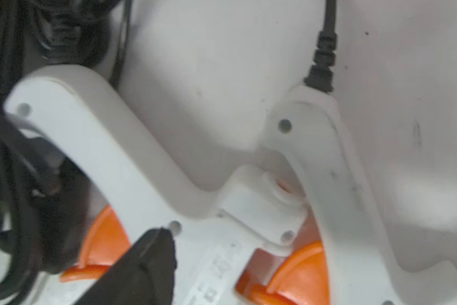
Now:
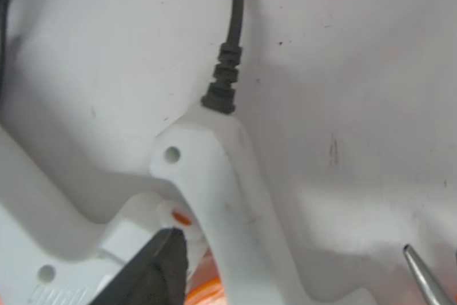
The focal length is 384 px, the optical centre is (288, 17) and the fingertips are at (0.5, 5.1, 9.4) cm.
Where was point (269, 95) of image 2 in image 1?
[357, 80]
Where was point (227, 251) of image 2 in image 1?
[330, 216]
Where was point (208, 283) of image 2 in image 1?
[310, 246]
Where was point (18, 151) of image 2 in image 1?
[140, 124]
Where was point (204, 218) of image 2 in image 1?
[309, 185]
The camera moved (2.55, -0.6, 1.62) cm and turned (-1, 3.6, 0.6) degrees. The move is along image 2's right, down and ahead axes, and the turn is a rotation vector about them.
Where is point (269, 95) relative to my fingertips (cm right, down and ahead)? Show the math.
Match in image 1: (357, 80)
Lens distortion: small
With the camera's turn undone = (357, 80) rotated by (1, -3.6, -0.6) degrees = (333, 72)
Shift in x = 333 - 269 = 64 px
Pixels from centre = 333 - 288 = 45 px
Depth = (focal length * move right - pixels from centre * move ahead) / shift = (384 * 2.55 - 45 * 1.62) / 64 = (979.2 - 72.9) / 64 = 906.3 / 64 = 14.2 cm
Right of the camera ≈ -0.7 cm
Down from the camera ≈ 2.7 cm
From the fingertips = (right, down, depth) - fingertips = (-0.7, 2.7, 14.2) - (0.5, 5.1, 9.4) = (-1.2, -2.4, 4.8) cm
Is that point where the fingertips would close? no
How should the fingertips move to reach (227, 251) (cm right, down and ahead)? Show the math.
Match in image 1: (330, 216)
Lens distortion: small
With the camera's turn undone = (330, 216) rotated by (1, -3.6, -0.6) degrees = (307, 206)
Shift in x = 307 - 227 = 80 px
Pixels from centre = 307 - 288 = 19 px
Depth = (focal length * move right - pixels from centre * move ahead) / shift = (384 * 2.55 - 19 * 1.62) / 80 = (979.2 - 30.78) / 80 = 948.42 / 80 = 11.9 cm
Right of the camera ≈ -1.9 cm
Down from the camera ≈ 6.8 cm
From the fingertips = (right, down, depth) - fingertips = (-1.9, 6.8, 11.9) - (0.5, 5.1, 9.4) = (-2.4, 1.7, 2.5) cm
Is that point where the fingertips would close? no
